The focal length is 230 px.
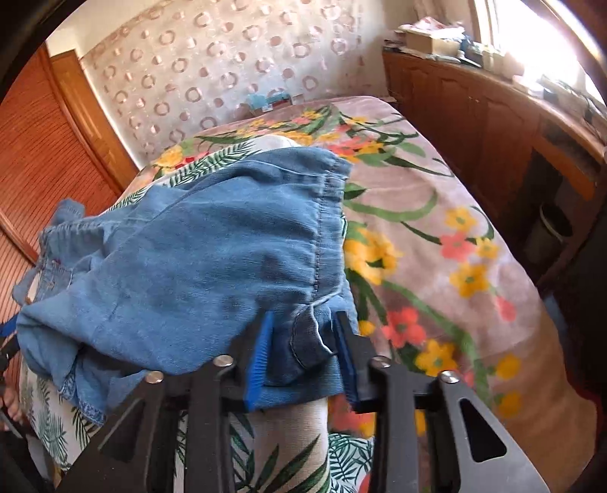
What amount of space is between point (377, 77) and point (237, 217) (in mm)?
1890

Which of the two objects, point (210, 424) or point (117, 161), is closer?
point (210, 424)

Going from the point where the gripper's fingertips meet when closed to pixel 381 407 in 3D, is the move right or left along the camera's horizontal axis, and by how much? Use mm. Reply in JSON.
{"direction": "right", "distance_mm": 23}

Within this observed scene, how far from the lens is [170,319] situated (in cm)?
12.0

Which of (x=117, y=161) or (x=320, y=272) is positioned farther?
(x=117, y=161)

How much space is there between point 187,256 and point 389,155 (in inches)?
25.58

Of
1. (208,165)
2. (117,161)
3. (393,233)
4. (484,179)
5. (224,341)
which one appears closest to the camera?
(224,341)

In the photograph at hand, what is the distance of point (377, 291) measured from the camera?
379 mm

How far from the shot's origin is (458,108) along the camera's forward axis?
766 millimetres

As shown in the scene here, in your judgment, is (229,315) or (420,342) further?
(420,342)

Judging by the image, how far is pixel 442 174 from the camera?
1.725 ft

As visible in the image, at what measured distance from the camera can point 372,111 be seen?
840 millimetres

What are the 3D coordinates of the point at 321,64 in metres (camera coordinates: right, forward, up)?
(0.140, 1.251, 1.416)

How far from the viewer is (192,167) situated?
29.4 centimetres

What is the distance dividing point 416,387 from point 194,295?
4.82 inches

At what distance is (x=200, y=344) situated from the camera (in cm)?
11.3

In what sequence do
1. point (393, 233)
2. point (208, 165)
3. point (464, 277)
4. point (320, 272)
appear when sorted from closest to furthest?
point (320, 272) → point (208, 165) → point (464, 277) → point (393, 233)

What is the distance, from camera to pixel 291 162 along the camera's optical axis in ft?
0.650

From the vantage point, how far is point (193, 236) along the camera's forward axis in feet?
0.486

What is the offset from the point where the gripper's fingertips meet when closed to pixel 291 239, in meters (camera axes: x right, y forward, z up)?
(-0.008, 0.020, 0.050)

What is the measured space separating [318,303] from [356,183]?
50.6 centimetres

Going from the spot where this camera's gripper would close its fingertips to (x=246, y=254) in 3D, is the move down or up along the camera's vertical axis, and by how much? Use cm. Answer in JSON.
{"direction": "up", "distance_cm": 4.1}

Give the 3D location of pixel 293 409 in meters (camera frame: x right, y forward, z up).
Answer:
(-0.005, 0.107, -0.078)

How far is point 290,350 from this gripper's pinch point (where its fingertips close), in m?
0.020

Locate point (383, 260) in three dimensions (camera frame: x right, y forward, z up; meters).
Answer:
(0.148, 0.413, 0.002)

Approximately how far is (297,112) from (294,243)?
3.723 ft

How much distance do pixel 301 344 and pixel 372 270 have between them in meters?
0.321
